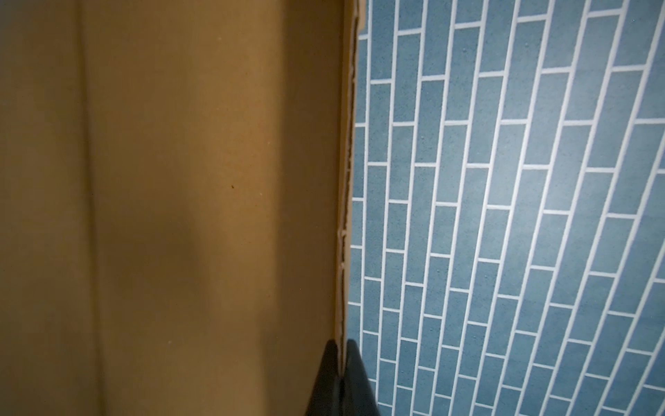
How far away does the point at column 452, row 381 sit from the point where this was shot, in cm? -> I'd estimate 50.1 centimeters.
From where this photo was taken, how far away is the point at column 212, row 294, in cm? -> Roughly 13.1 centimeters from the viewpoint.
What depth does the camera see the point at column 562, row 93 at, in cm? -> 33.6 centimeters from the camera.
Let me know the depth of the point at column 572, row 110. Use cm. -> It's roughly 33.7 centimeters from the lens.
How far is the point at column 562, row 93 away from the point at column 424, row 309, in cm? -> Estimated: 39.8 centimeters.
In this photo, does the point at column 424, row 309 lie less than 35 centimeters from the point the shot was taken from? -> No
